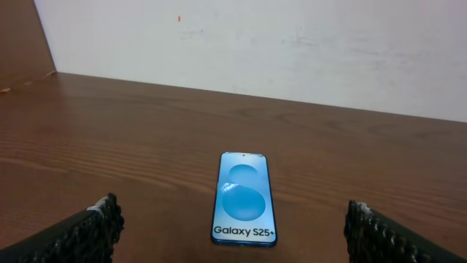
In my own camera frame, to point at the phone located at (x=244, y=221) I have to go down.
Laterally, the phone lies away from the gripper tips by 0.011 m right.
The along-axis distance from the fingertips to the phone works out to 0.134 m.
